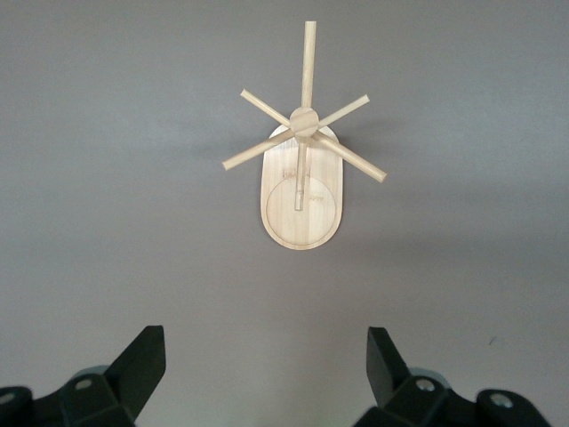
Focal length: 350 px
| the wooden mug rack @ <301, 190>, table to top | 11.4 inches. |
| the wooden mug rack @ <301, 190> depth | 16.3 inches. |
